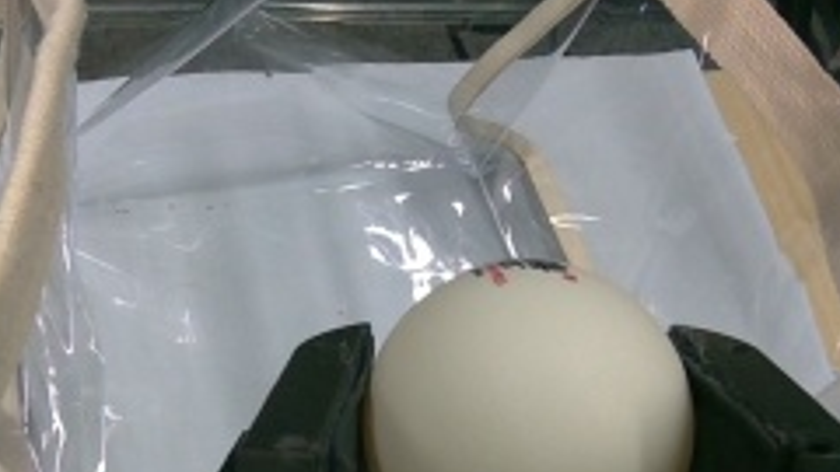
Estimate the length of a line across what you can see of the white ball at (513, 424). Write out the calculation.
True size ≈ 3.6 cm
Edges: (369, 424), (691, 424)
Size in pixels = 691 - 369 = 322 px
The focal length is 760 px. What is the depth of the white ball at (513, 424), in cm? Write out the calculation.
Distance = focal length × true size / size in pixels = 760 × 3.6 / 322 = 8.5 cm
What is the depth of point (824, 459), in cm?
6.9
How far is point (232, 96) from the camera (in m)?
0.347
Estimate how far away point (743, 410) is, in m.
0.077
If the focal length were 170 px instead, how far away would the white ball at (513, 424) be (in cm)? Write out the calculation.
Distance = focal length × true size / size in pixels = 170 × 3.6 / 322 = 1.9 cm
